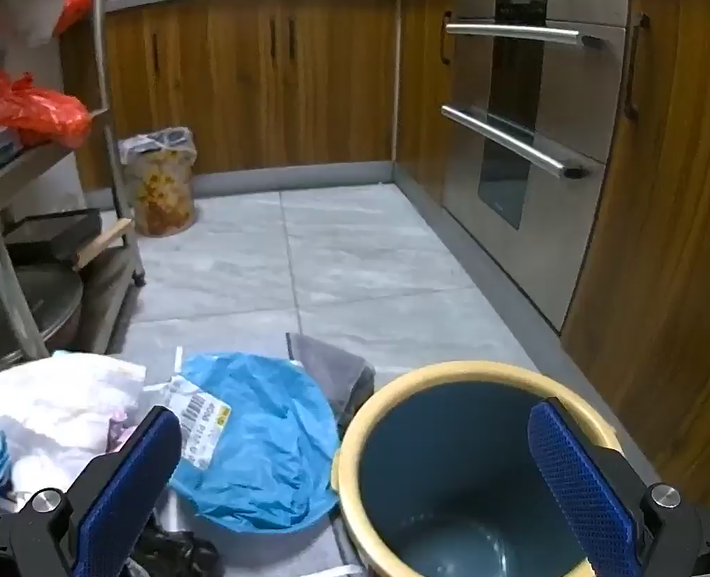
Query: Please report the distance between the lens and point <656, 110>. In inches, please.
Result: It's about 16.3 in away.
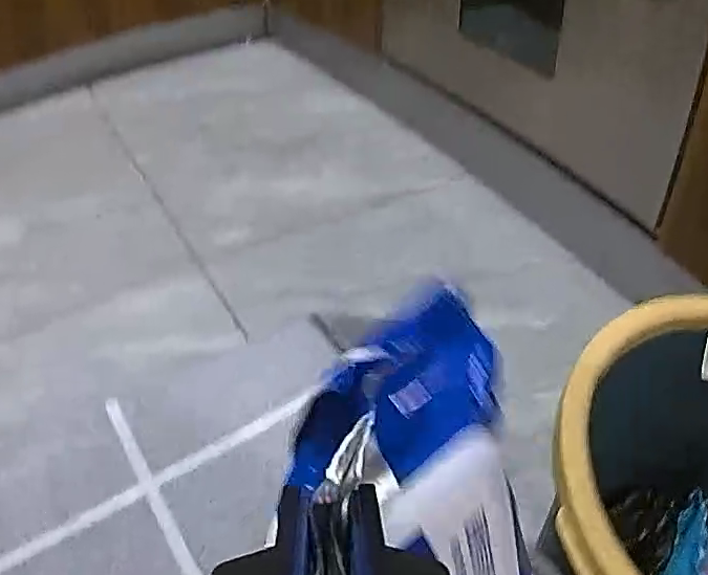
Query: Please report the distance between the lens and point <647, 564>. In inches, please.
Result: It's about 16.5 in away.
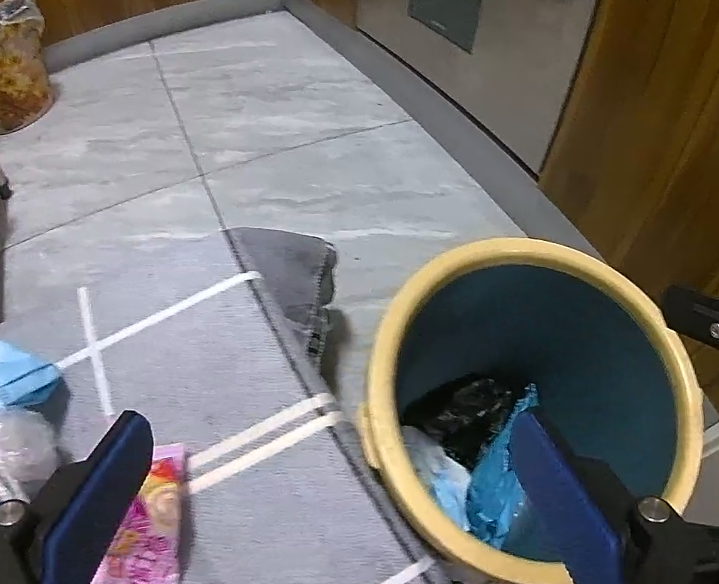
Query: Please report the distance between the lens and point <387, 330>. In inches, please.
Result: It's about 11.8 in away.
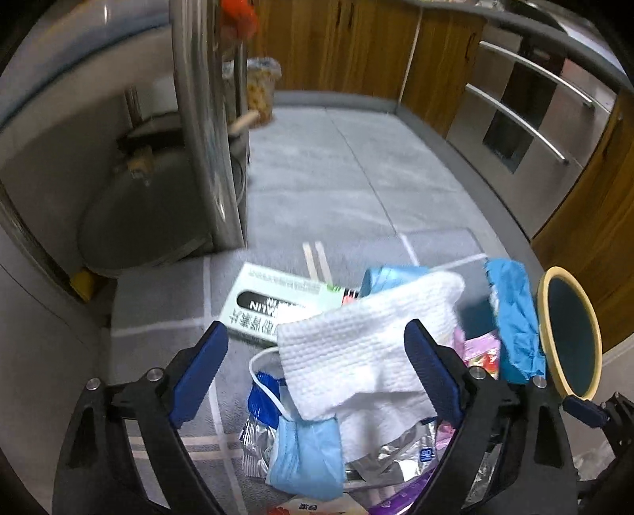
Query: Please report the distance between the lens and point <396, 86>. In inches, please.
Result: It's about 42.5 in away.
